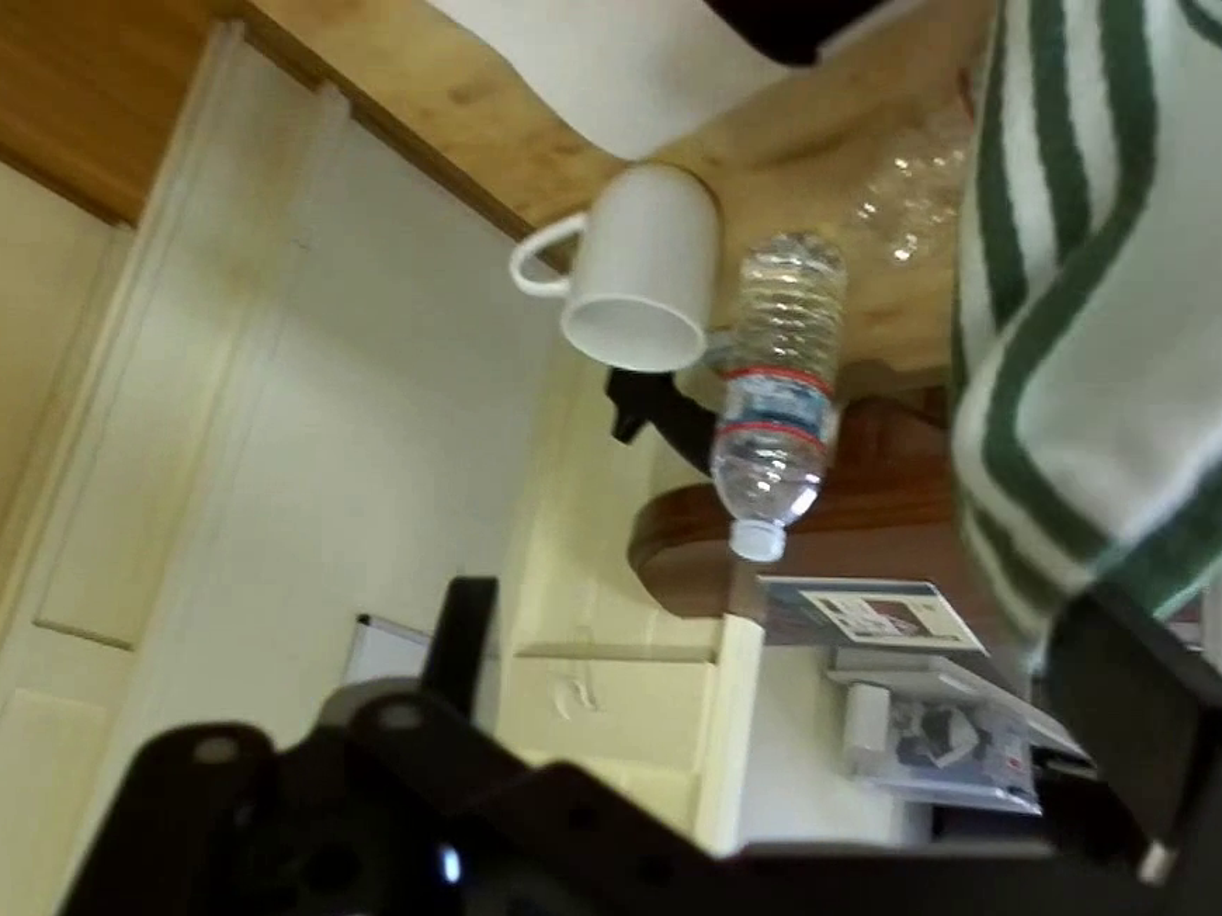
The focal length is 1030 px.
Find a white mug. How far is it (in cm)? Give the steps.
Pixel: (642, 267)
Opposite edges: (561, 333), (719, 226)
Apparent size = √((719 - 561)² + (333 - 226)²) = 191 px
Actual size ≈ 11.0 cm
Depth = focal length · actual size / apparent size = 1030 · 11.0 / 191 = 59.3 cm
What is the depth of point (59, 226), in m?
2.263
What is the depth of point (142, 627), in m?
1.556
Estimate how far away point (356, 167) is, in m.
1.932
